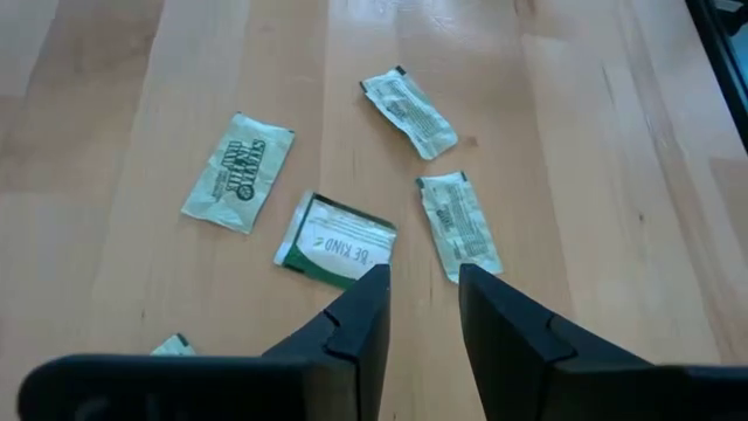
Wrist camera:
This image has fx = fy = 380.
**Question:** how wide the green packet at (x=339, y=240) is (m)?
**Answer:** approximately 0.051 m

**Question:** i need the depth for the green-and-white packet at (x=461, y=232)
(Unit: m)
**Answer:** approximately 0.205 m

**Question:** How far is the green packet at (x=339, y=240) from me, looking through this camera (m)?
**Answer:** approximately 0.187 m

